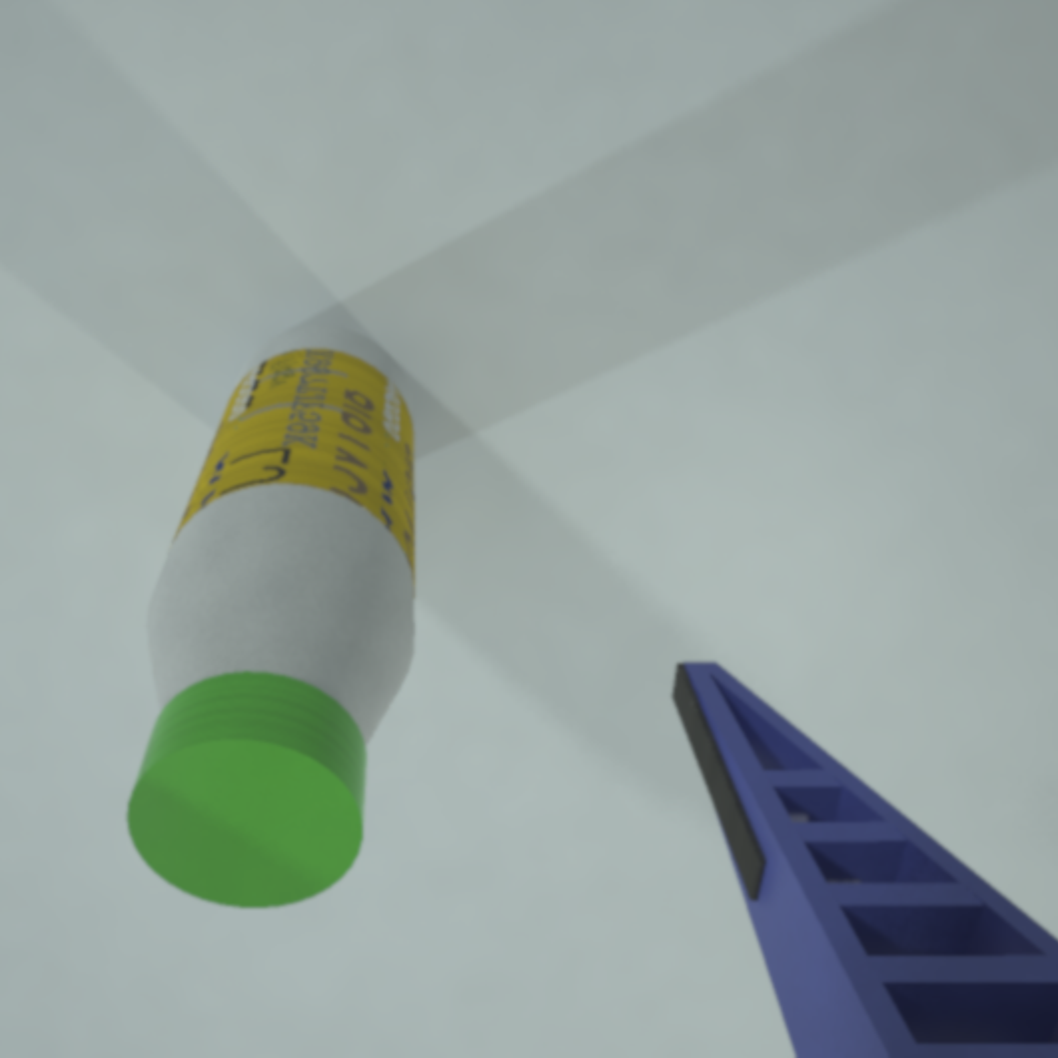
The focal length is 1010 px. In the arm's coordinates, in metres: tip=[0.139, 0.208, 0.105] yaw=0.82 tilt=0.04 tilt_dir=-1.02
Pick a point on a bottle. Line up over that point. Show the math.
Bottle: at (282, 625)
Spot straight below the gripper: (363, 313)
Error right in the image ≈ -0.007 m
Error up in the image ≈ -0.009 m
Image right, in the arm's axes = (cos(yaw), sin(yaw)) = (cos(0.82), sin(0.82)) = (0.682, 0.731)
Image up, in the arm's axes = (-sin(yaw), cos(yaw)) = (-0.731, 0.682)
Move = error right × image right + error up × image up = -0.007 × (0.682, 0.731) + (-0.009) × (-0.731, 0.682) = (0.002, -0.011) m
Goal = tip + move = (0.139, 0.208) + (0.002, -0.011) = (0.141, 0.197) m
Distance to move = √(0.002² + (-0.011)²) = 0.011 m
Lined up before the move (within 0.02 m)? 0.011 < 0.02, so yes
